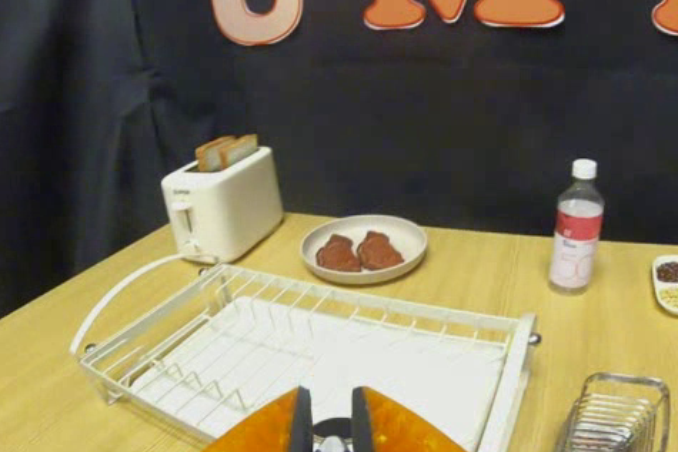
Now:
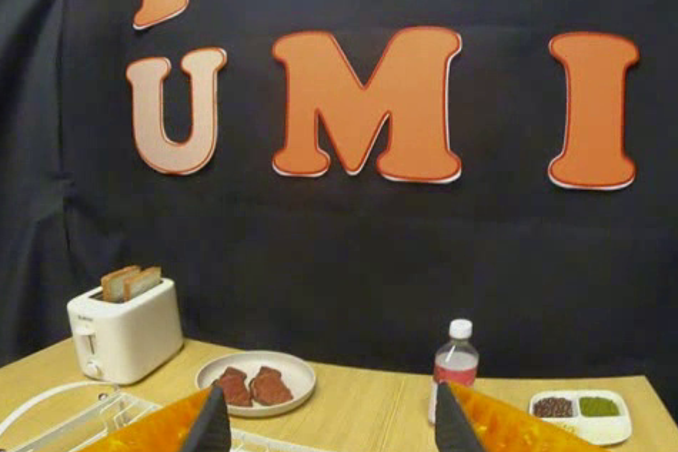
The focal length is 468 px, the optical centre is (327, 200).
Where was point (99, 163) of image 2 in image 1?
[180, 48]
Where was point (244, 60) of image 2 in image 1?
out of view
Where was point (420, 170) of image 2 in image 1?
[521, 15]
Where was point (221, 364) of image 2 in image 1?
[326, 231]
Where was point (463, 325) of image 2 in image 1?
[587, 165]
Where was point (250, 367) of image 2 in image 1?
[356, 232]
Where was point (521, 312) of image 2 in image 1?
[636, 168]
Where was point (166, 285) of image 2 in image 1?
[263, 153]
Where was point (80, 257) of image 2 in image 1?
[171, 145]
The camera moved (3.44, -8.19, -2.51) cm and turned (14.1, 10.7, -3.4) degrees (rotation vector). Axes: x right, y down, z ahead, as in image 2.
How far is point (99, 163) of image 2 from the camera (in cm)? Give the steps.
In image 1: (180, 48)
Lens distortion: too large to triangulate
Depth by eye ≈ 106.1 cm
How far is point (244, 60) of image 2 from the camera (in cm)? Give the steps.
In image 1: out of view, so can't triangulate
Depth by eye ≈ 88.6 cm
